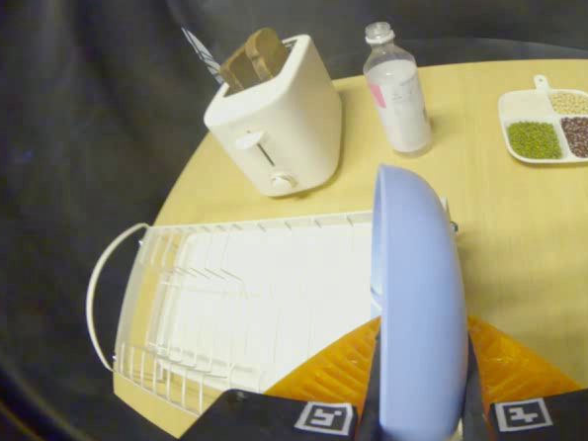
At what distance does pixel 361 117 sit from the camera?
1.645 ft

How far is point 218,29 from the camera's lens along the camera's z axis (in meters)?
0.709

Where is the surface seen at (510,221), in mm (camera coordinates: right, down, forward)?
(225, 5, 285)

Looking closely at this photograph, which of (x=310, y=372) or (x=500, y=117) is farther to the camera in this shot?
(x=500, y=117)

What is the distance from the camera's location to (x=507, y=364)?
0.263 feet

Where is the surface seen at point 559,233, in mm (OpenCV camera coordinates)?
(263, 22, 246)

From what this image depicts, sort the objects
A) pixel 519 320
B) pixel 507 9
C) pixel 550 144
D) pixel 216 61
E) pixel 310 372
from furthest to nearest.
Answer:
1. pixel 216 61
2. pixel 507 9
3. pixel 550 144
4. pixel 519 320
5. pixel 310 372

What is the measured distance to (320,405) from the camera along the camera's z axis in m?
0.074

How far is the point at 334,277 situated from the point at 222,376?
21.3 cm

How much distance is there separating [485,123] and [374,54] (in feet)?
0.658

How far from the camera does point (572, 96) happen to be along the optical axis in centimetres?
30.1

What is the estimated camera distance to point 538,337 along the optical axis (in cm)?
21.1

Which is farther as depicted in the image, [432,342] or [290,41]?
[290,41]

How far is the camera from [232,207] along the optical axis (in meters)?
0.532

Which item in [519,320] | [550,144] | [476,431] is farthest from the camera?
[550,144]

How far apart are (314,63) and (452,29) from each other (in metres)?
0.374

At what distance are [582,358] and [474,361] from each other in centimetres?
22.0

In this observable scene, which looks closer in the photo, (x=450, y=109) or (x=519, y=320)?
(x=519, y=320)

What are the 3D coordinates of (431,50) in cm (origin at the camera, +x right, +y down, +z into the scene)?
(28.1, -45.1, 59.9)

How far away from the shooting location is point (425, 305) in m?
0.083

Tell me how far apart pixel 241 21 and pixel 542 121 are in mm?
741

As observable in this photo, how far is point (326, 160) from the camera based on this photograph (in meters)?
0.426

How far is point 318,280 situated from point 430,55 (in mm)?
634
